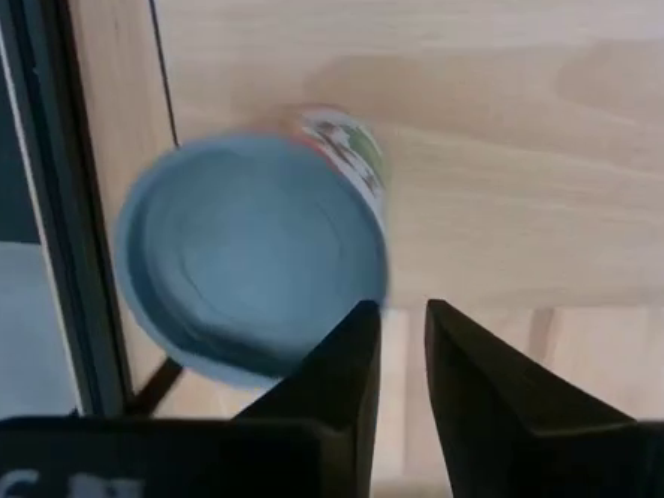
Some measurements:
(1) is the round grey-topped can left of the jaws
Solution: Yes.
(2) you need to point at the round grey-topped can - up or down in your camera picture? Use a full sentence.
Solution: To line up on the round grey-topped can, the camera view shows the gripper should go up.
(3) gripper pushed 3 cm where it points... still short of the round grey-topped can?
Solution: No.
